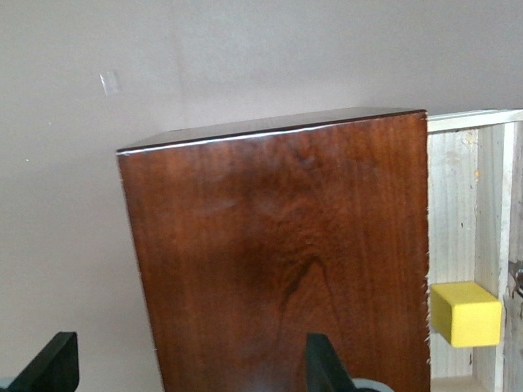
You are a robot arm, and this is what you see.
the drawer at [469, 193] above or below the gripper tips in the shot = above
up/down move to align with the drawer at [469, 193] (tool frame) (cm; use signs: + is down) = -4.4
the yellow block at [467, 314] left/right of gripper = right
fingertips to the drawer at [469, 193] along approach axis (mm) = 247
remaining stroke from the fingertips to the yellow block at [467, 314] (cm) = 21.7
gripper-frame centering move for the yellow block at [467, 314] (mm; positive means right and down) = +262, +76
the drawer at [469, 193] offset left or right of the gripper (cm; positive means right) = +27.7
